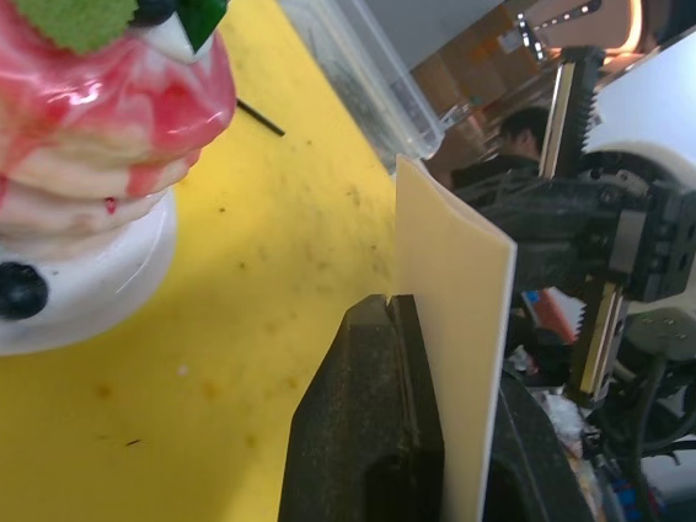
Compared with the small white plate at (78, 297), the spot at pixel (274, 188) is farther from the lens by 136 millimeters.
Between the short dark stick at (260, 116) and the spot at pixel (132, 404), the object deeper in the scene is the short dark stick at (260, 116).
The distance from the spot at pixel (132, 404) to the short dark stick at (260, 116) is 194 millimeters.
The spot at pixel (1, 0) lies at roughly 82 millimeters from the camera.
